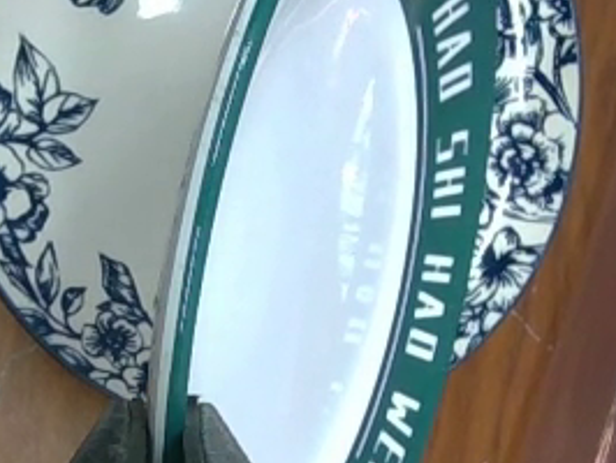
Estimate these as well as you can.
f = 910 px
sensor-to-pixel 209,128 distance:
132 millimetres.
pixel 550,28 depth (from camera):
331 millimetres.
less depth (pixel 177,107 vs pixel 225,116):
Pixel 225,116.
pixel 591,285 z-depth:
366 millimetres.
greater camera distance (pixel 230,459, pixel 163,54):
Pixel 163,54.
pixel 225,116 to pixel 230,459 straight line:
49 millimetres.
